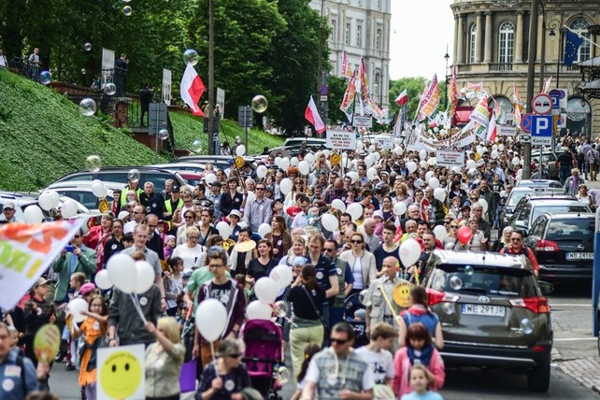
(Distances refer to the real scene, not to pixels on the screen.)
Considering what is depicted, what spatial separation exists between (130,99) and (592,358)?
35.4 m

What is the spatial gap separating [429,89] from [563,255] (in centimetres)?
2631

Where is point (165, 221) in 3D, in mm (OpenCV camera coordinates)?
(-2121, 347, 22289)

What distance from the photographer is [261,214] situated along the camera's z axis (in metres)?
23.1

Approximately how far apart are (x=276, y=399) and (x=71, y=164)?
2774 cm

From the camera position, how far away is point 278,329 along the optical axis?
42.3 feet

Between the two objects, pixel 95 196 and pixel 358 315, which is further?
pixel 95 196

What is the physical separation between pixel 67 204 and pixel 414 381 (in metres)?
11.4

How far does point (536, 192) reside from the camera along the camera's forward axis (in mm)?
32189

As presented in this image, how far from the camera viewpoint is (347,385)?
9250 mm

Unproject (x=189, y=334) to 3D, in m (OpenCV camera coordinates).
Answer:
(-1.07, 1.29, 13.59)

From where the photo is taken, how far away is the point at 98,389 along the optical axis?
32.4ft

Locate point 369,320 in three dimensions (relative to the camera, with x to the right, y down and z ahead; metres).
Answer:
(0.72, 1.25, 14.69)

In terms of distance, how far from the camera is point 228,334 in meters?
12.6

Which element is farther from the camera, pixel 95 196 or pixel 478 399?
pixel 95 196

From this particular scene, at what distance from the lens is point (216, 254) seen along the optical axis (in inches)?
492

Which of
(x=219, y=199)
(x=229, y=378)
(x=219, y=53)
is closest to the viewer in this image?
(x=229, y=378)

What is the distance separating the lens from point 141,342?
12.2 metres

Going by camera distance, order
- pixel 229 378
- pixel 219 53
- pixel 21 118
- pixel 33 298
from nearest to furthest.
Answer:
pixel 229 378
pixel 33 298
pixel 21 118
pixel 219 53

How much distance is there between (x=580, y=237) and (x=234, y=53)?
55150 mm

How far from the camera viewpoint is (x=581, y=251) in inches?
959

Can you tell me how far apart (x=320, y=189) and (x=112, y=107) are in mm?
23122

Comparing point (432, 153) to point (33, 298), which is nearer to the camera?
point (33, 298)
